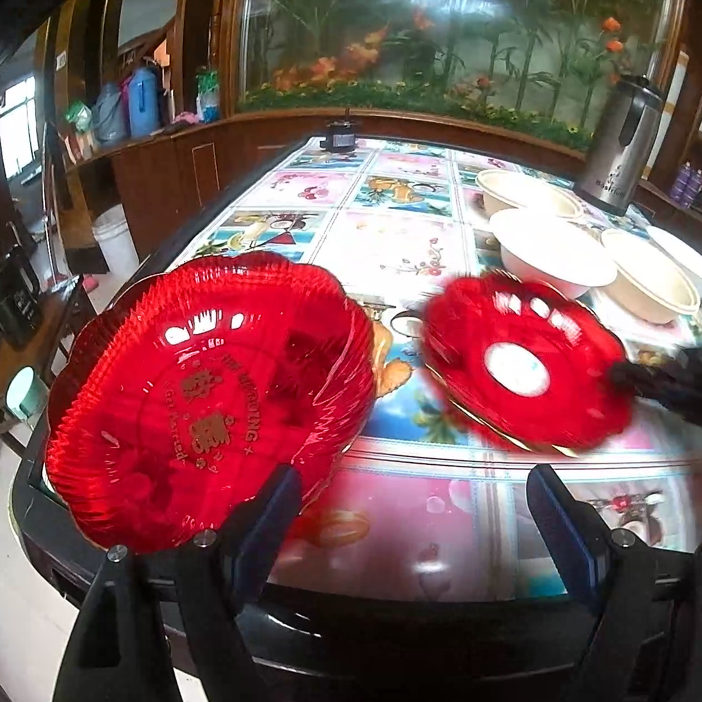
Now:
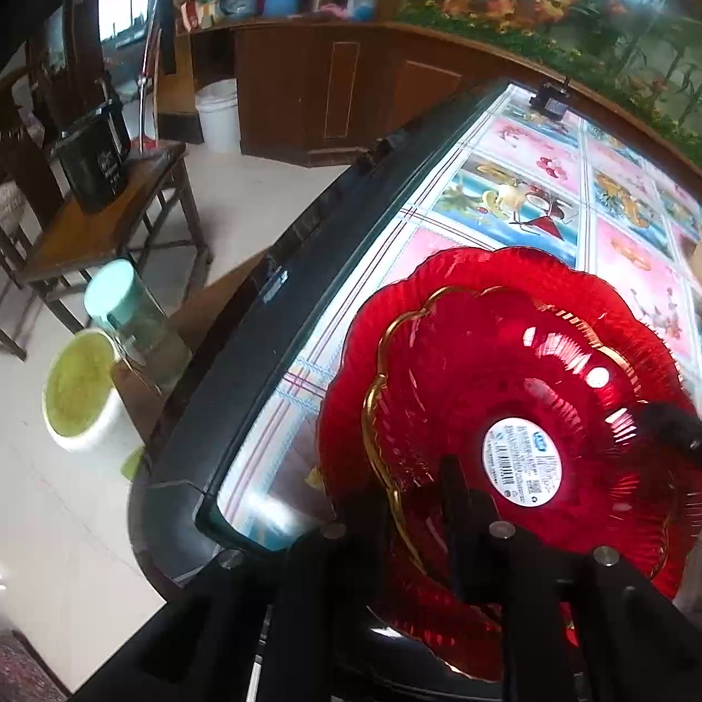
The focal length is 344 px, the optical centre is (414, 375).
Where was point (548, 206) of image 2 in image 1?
[290, 224]
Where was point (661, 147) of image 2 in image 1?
[504, 139]
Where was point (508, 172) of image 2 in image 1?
[262, 213]
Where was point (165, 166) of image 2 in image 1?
[69, 294]
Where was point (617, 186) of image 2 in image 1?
[393, 180]
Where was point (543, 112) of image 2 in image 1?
[332, 150]
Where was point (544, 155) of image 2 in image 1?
[311, 185]
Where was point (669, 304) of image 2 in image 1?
[431, 250]
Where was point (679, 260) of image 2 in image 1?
[463, 213]
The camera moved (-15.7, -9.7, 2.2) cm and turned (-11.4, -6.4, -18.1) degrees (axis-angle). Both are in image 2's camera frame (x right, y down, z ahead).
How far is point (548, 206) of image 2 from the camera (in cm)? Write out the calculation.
Match in image 1: (290, 224)
Lens distortion: too large to triangulate
Depth by eye ≈ 27.6 cm
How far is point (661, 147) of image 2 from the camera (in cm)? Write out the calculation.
Match in image 1: (504, 139)
Lens distortion: too large to triangulate
Depth by eye ≈ 81.6 cm
